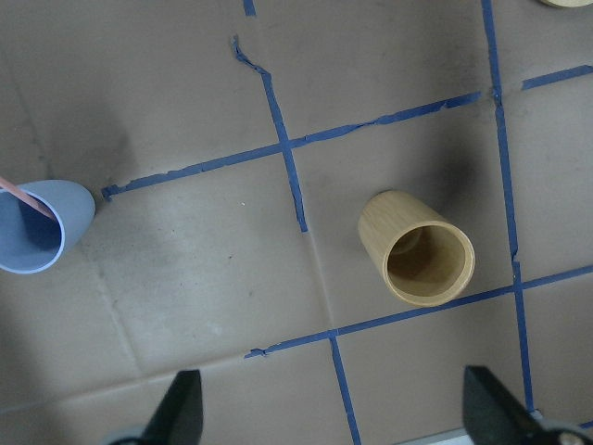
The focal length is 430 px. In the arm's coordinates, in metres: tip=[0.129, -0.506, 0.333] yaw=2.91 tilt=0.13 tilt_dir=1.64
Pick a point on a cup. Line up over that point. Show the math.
Cup: pixel (42, 227)
Spot straight below the gripper: (298, 210)
Gap right in the picture ≈ -0.270 m
Gap up in the picture ≈ -0.006 m
Picture right, in the arm's axes = (cos(yaw), sin(yaw)) = (cos(2.91), sin(2.91)) = (-0.973, 0.230)
Picture up, in the arm's axes = (-sin(yaw), cos(yaw)) = (-0.230, -0.973)
Move = gap right × picture right + gap up × picture up = -0.270 × (-0.973, 0.230) + (-0.006) × (-0.230, -0.973) = (0.264, -0.056) m
New position = tip + move = (0.129, -0.506) + (0.264, -0.056) = (0.393, -0.562) m
Length of the move = √(0.264² + (-0.056)²) = 0.270 m
Already lined up (within 0.02 m)? 0.270 ≥ 0.02, so no
